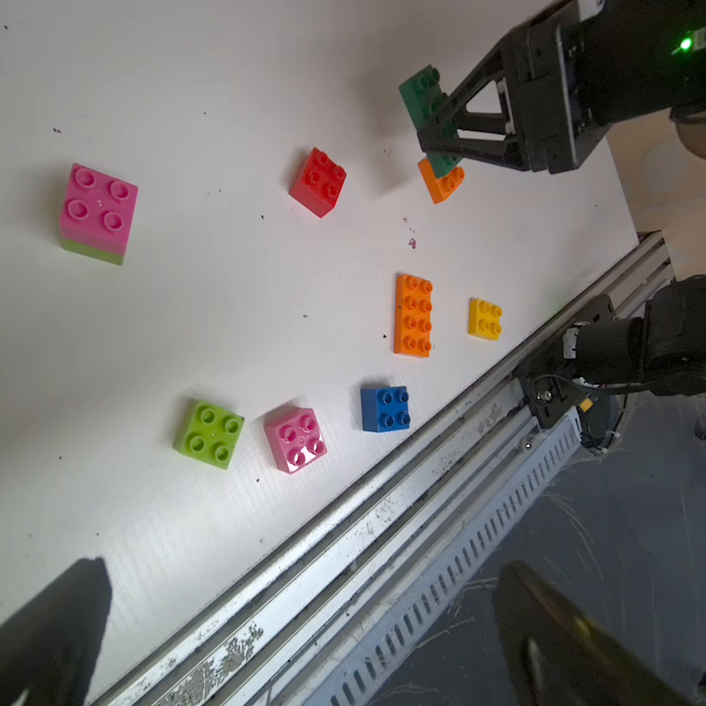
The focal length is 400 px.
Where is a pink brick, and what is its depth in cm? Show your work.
Location: (95, 221)
Opposite edges: (88, 245), (108, 175)
Span in pixels = √((108 - 88)² + (245 - 175)²) = 73 px
Physical span ≈ 3.6 cm
Depth = focal length × physical span / span in pixels = 400 × 3.6 / 73 = 19.7 cm
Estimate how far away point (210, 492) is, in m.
0.253
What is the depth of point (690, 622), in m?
0.517
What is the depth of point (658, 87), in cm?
18.6
